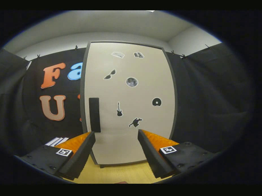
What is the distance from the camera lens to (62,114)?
2.221ft

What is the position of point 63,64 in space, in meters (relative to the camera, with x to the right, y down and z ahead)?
(-0.679, -0.415, 0.719)

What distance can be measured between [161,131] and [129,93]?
0.249 m

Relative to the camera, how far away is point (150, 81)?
388 mm

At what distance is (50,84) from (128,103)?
860mm

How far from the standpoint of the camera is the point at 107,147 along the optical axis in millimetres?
341

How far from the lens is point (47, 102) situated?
2.102ft

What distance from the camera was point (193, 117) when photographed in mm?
986

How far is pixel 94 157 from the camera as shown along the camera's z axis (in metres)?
0.331

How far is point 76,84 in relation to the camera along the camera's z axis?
0.735 meters

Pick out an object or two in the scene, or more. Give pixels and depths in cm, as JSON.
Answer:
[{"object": "shut door", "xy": [130, 103], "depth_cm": 36.1}]

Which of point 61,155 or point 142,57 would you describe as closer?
point 61,155

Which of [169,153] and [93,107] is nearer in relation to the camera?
[169,153]

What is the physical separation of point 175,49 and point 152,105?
2165 millimetres

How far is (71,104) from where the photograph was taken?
2.322 ft

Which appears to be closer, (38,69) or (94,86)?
(94,86)

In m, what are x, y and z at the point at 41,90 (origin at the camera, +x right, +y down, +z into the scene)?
(-0.913, -0.112, 0.632)

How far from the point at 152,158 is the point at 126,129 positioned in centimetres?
28.7
